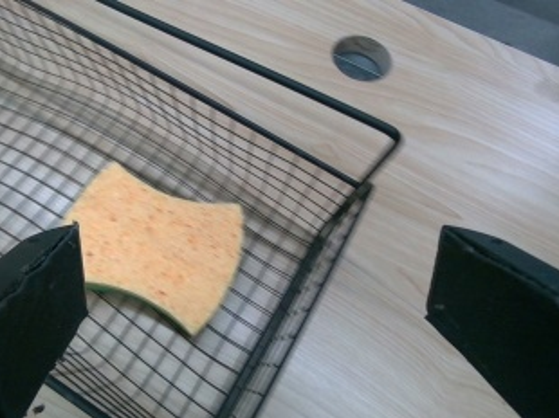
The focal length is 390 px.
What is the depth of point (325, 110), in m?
0.29
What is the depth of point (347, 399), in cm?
21.6
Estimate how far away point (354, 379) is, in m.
0.22
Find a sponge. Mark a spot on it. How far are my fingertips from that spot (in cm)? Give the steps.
Where the fingertips would meet: at (254, 238), depth ≈ 11.2 cm
Sponge: at (157, 244), depth ≈ 21.6 cm
Forward = object depth - fingertip depth = 21.6 - 11.2 = 10.4 cm
Right of the fingertips ≈ -4.5 cm
Down from the fingertips ≈ 0.9 cm
Straight-line distance = √(forward² + right² + down²) = √(10.4² + (-4.5)² + 0.9²) = 11.4 cm
